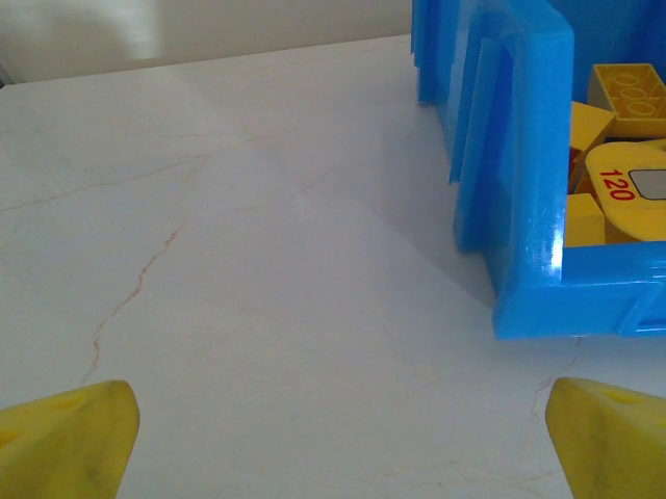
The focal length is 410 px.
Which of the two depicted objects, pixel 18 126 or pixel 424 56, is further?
pixel 18 126

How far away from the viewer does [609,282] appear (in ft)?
0.386

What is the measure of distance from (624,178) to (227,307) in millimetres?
183

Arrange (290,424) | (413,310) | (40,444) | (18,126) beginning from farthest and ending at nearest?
(18,126), (413,310), (290,424), (40,444)

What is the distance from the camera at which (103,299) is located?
20.1cm

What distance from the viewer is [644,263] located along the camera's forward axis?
11.8 centimetres

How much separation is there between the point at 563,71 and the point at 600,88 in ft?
0.575

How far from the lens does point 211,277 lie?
0.204 metres

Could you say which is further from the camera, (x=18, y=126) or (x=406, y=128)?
(x=18, y=126)

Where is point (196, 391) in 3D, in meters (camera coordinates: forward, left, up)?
(0.165, 0.056, -0.058)

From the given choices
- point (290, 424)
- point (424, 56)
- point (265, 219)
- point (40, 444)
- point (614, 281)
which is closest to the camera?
point (40, 444)

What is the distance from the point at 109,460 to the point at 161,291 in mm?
125

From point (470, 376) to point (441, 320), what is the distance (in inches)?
1.05

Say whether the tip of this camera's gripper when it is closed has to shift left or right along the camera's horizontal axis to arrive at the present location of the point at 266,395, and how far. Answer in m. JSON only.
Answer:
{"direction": "left", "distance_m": 0.028}

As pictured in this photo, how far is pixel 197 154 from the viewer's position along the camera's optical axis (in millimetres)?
276

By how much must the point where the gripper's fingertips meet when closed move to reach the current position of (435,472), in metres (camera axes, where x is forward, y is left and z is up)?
(0.045, -0.033, -0.041)

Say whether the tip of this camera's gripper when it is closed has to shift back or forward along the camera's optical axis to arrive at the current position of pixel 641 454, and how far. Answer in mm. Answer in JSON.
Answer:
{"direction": "back", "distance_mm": 28}

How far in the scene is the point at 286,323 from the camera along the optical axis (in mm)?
182

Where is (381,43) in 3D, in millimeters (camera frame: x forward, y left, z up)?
(365, -43, 185)

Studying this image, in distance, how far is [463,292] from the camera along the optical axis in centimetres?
18.4

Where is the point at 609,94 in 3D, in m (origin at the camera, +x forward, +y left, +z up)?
(0.231, -0.157, 0.088)

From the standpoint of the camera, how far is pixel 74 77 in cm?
37.8

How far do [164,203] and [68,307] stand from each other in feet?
0.257

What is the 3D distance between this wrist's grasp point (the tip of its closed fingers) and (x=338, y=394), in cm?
6.9

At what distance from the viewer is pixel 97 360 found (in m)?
0.179

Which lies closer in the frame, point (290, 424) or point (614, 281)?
point (614, 281)
